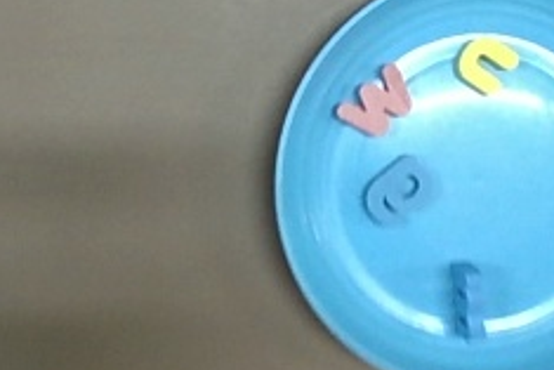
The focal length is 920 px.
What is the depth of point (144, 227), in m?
0.437
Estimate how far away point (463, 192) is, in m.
0.434
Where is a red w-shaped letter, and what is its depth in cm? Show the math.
Location: (378, 100)
Endpoints: (354, 127), (404, 81)
Size in pixels = √((404 − 354)² + (127 − 81)²) = 68 px
True size ≈ 3.2 cm
Distance from the camera = focal length × true size / size in pixels = 920 × 3.2 / 68 = 43.3 cm
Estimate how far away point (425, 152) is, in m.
0.431
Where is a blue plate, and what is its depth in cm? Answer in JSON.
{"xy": [493, 175], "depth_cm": 43.3}
